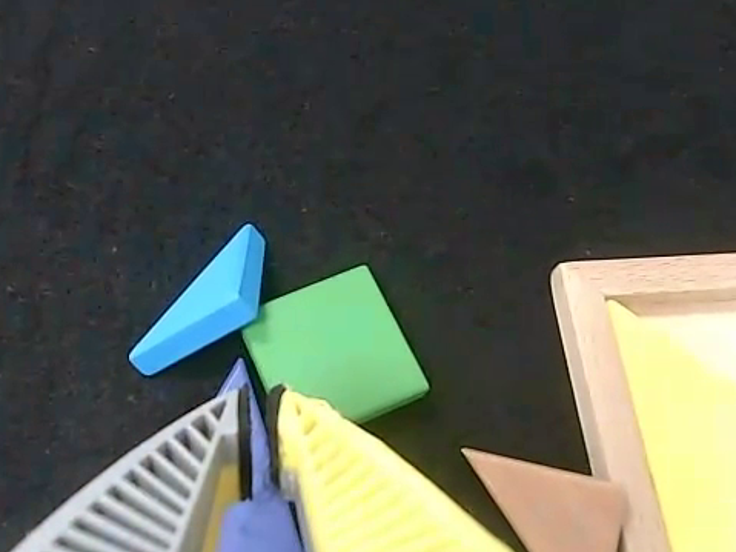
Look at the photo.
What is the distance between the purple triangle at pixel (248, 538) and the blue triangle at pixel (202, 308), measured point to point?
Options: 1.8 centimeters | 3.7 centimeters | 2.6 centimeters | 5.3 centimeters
5.3 centimeters
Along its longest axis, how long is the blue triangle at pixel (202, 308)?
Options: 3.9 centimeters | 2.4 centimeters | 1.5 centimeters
3.9 centimeters
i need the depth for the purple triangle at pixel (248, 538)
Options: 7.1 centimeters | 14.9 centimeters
14.9 centimeters
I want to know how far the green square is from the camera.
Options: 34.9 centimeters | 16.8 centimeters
16.8 centimeters
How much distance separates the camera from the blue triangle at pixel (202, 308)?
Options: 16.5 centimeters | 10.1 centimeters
16.5 centimeters
